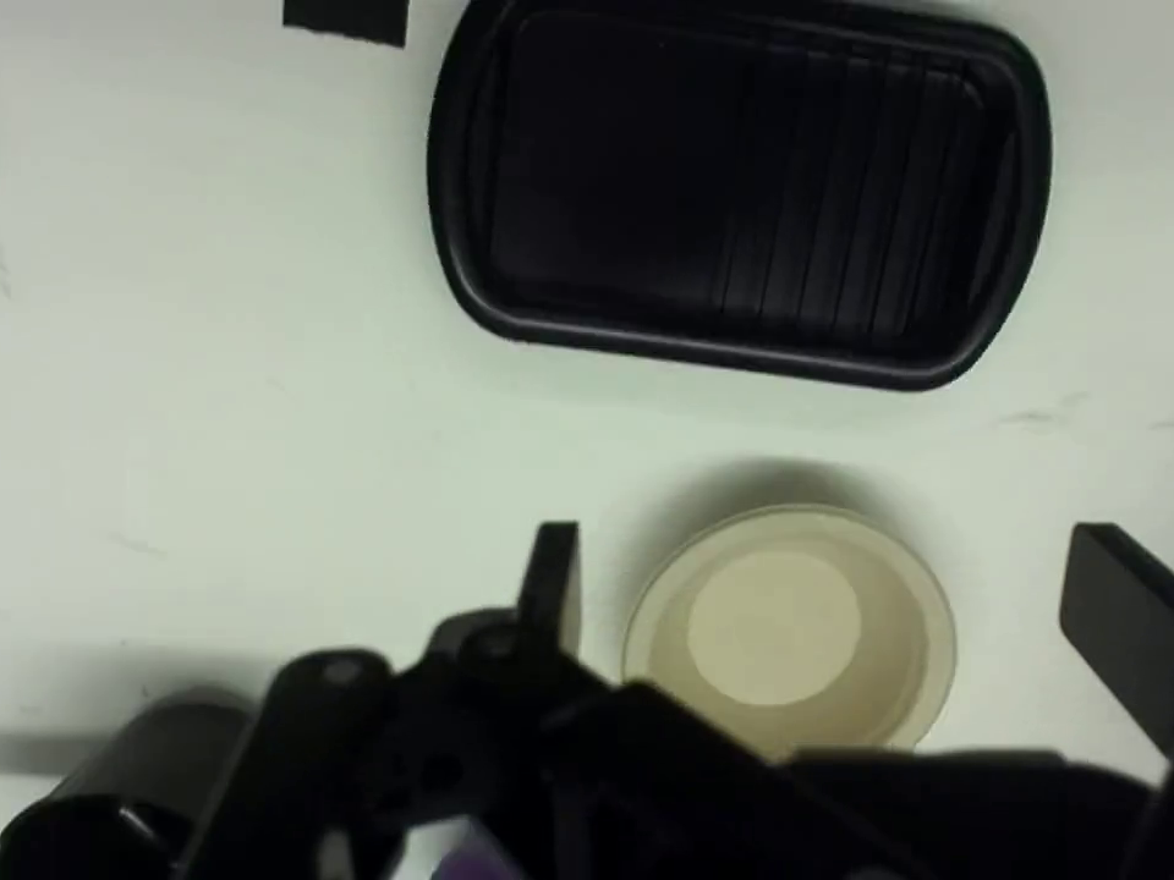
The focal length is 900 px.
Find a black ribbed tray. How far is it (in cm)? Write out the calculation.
Position in the image: (742, 175)
Edges: (431, 138), (1042, 217)
Size in the image = √((1042 − 431)² + (217 − 138)²) = 616 px
True size ≈ 26.0 cm
Depth = focal length × true size ÷ size in the image = 900 × 26.0 ÷ 616 = 38.0 cm
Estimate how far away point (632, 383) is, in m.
0.420
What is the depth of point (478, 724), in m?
0.111
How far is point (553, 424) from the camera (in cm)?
42.3
